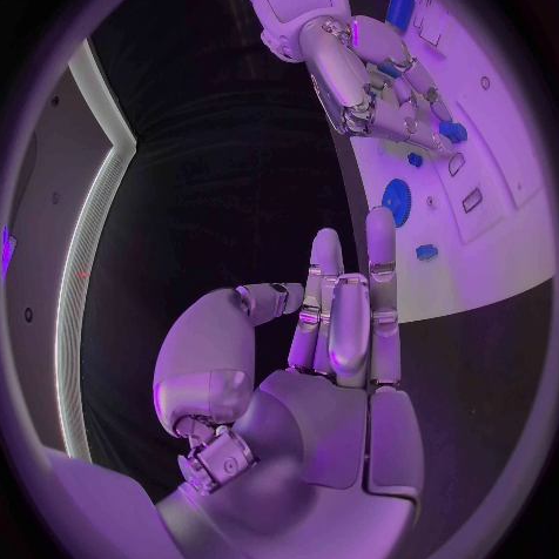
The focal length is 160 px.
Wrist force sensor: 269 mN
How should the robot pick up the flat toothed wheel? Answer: Pinch it gently by its rim.
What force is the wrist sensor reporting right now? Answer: The wrist force sensor reads 269 mN.
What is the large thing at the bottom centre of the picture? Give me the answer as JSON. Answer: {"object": "robotic hand"}
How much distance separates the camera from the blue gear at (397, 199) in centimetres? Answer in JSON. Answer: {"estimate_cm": 18.1}
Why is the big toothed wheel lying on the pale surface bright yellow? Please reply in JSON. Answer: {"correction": "The toothed wheel isn't yellow; it is blue."}
